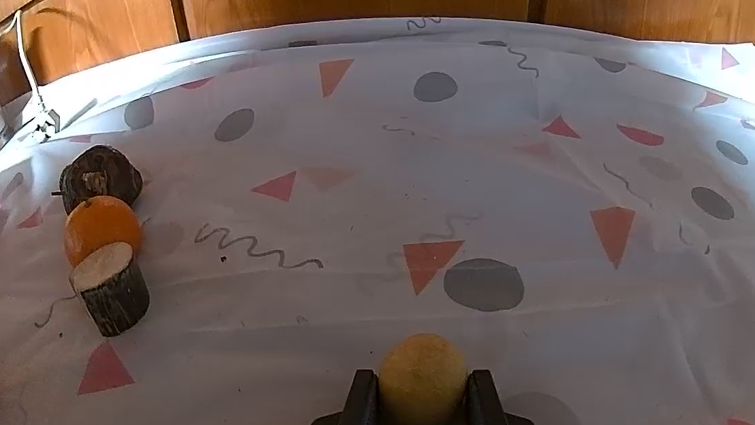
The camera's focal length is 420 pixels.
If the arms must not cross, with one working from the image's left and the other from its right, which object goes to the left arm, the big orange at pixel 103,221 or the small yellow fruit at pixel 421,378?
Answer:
the big orange
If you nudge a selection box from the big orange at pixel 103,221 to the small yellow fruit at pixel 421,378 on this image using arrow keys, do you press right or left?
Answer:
right
